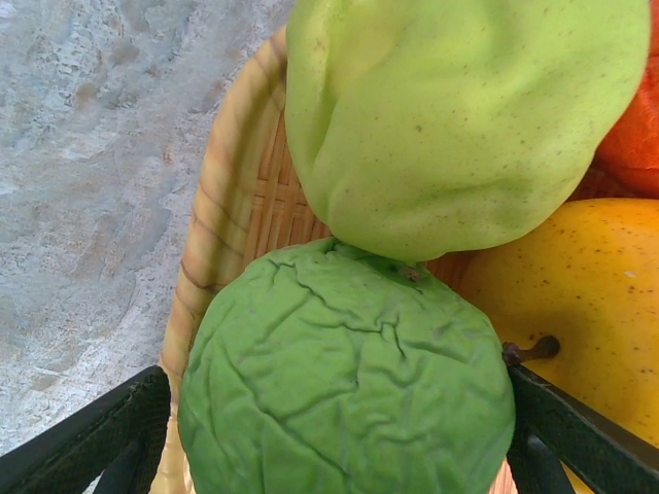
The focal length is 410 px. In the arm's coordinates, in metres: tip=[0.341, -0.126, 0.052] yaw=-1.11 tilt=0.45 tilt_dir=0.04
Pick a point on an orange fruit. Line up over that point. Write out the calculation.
Orange fruit: pixel (636, 134)
Where the gripper would land: (333, 387)
Offset right in the image ≈ 0.073 m
Offset up in the image ≈ 0.059 m
Image right, in the arm's axes = (cos(yaw), sin(yaw)) = (cos(-1.11), sin(-1.11)) = (0.445, -0.896)
Image up, in the arm's axes = (-sin(yaw), cos(yaw)) = (0.896, 0.445)
Move = offset right · image right + offset up · image up = 0.073 · (0.445, -0.896) + 0.059 · (0.896, 0.445) = (0.085, -0.039) m
Target = tip + move = (0.341, -0.126) + (0.085, -0.039) = (0.426, -0.165) m
Length of the move = √(0.085² + (-0.039)²) = 0.094 m
Already lined up (within 0.02 m)? 0.094 ≥ 0.02, so no
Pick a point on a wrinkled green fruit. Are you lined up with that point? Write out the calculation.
Wrinkled green fruit: pixel (345, 381)
Where the gripper would land: (333, 387)
Offset right in the image ≈ -0.003 m
Offset up in the image ≈ 0.013 m
Image right, in the arm's axes = (cos(yaw), sin(yaw)) = (cos(-1.11), sin(-1.11)) = (0.445, -0.896)
Image up, in the arm's axes = (-sin(yaw), cos(yaw)) = (0.896, 0.445)
Move = offset right · image right + offset up · image up = -0.003 · (0.445, -0.896) + 0.013 · (0.896, 0.445) = (0.010, 0.008) m
Target = tip + move = (0.341, -0.126) + (0.010, 0.008) = (0.351, -0.118) m
Length of the move = √(0.010² + 0.008²) = 0.013 m
Lined up (within 0.02 m)? 0.013 < 0.02, so yes
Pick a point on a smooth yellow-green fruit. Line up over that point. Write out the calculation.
Smooth yellow-green fruit: pixel (463, 113)
Where the gripper would land: (333, 387)
Offset right in the image ≈ 0.014 m
Offset up in the image ≈ 0.055 m
Image right, in the arm's axes = (cos(yaw), sin(yaw)) = (cos(-1.11), sin(-1.11)) = (0.445, -0.896)
Image up, in the arm's axes = (-sin(yaw), cos(yaw)) = (0.896, 0.445)
Move = offset right · image right + offset up · image up = 0.014 · (0.445, -0.896) + 0.055 · (0.896, 0.445) = (0.056, 0.012) m
Target = tip + move = (0.341, -0.126) + (0.056, 0.012) = (0.397, -0.114) m
Length of the move = √(0.056² + 0.012²) = 0.057 m
Already lined up (within 0.02 m)? 0.057 ≥ 0.02, so no
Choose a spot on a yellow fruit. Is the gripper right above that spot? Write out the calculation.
Yellow fruit: pixel (592, 309)
Where the gripper would land: (333, 387)
Offset right in the image ≈ 0.050 m
Offset up in the image ≈ 0.021 m
Image right, in the arm's axes = (cos(yaw), sin(yaw)) = (cos(-1.11), sin(-1.11)) = (0.445, -0.896)
Image up, in the arm's axes = (-sin(yaw), cos(yaw)) = (0.896, 0.445)
Move = offset right · image right + offset up · image up = 0.050 · (0.445, -0.896) + 0.021 · (0.896, 0.445) = (0.041, -0.035) m
Target = tip + move = (0.341, -0.126) + (0.041, -0.035) = (0.382, -0.161) m
Length of the move = √(0.041² + (-0.035)²) = 0.054 m
Lined up (within 0.02 m)? 0.054 ≥ 0.02, so no
